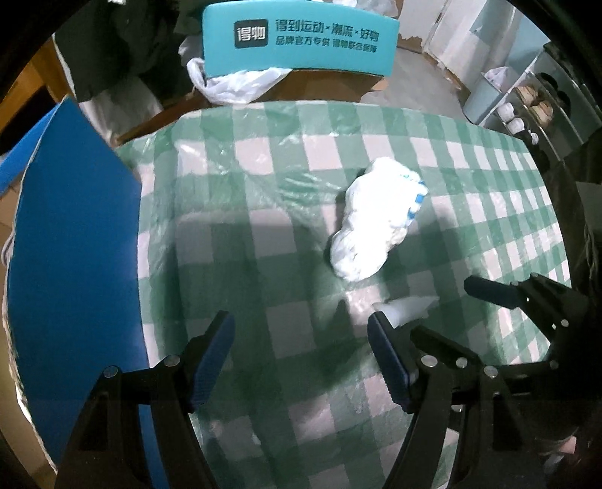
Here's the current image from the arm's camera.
The distance from the camera to the spot at pixel (438, 282) is 18.1 cm.
The distance from the camera to the spot at pixel (217, 388) is 12.1 cm.
The distance from the camera to the spot at pixel (405, 132) is 20.2 cm.
